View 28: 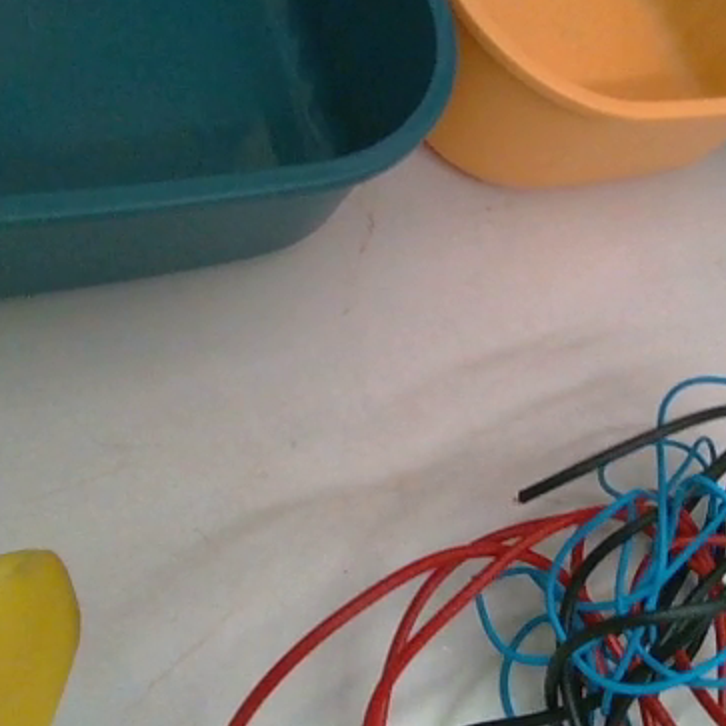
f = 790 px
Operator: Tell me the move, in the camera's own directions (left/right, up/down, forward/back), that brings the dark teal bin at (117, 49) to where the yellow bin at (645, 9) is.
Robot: Right: 17.8 centimeters, up: 5.1 centimeters, forward: 10.8 centimeters.
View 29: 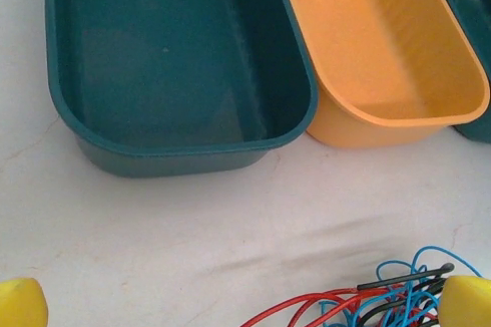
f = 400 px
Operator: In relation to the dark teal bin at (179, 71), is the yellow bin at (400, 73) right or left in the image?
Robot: Right.
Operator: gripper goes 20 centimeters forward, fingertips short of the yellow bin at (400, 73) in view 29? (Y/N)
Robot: Y.
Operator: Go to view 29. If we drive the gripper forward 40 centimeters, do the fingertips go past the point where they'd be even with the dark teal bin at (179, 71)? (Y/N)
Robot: Y.
